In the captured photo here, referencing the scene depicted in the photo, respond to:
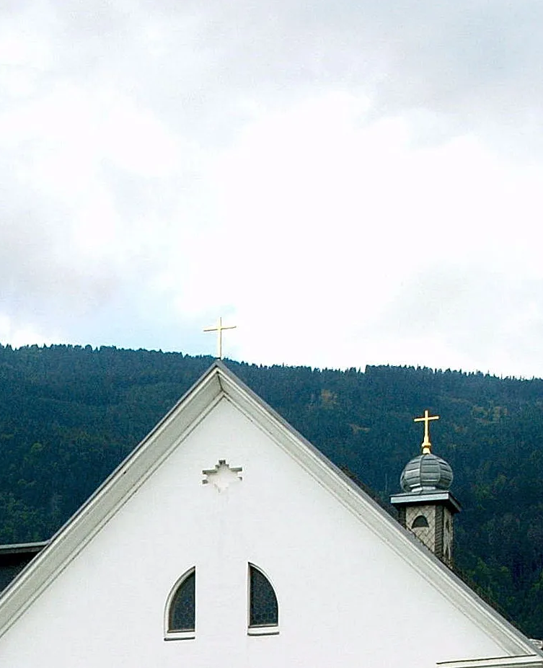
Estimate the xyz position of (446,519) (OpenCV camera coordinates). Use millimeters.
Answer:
(3657, 3885, 41940)

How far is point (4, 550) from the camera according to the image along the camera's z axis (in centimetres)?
3504

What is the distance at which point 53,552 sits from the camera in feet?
111

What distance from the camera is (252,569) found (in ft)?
106

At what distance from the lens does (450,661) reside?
30458 mm

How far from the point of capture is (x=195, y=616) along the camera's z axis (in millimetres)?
32666

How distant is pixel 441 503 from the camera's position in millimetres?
41360

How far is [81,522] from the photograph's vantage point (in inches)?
1322

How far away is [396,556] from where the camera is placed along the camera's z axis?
3128 centimetres

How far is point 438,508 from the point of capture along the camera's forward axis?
41.5 metres
